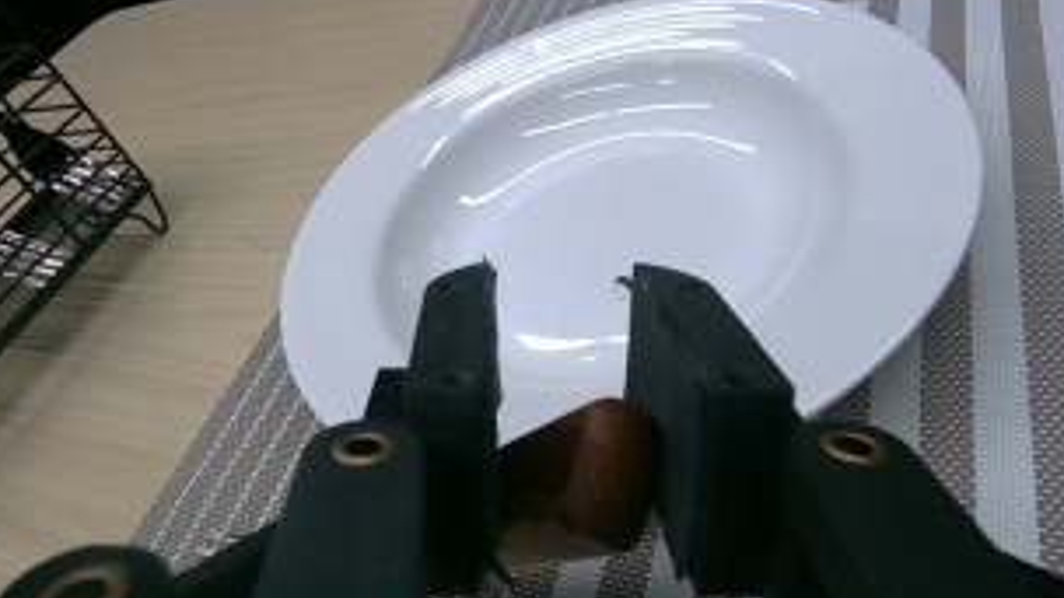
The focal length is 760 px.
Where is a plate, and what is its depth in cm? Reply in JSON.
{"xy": [722, 134], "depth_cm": 26.9}
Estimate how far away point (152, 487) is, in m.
0.269
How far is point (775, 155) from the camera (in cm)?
24.9
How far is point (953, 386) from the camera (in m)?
0.189
